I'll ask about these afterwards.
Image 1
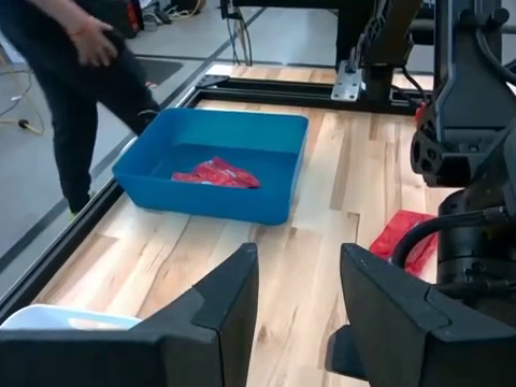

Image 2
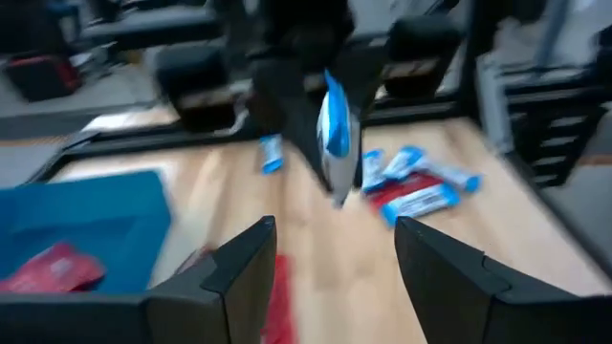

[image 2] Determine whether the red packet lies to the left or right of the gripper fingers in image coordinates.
Left.
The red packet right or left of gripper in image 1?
Right.
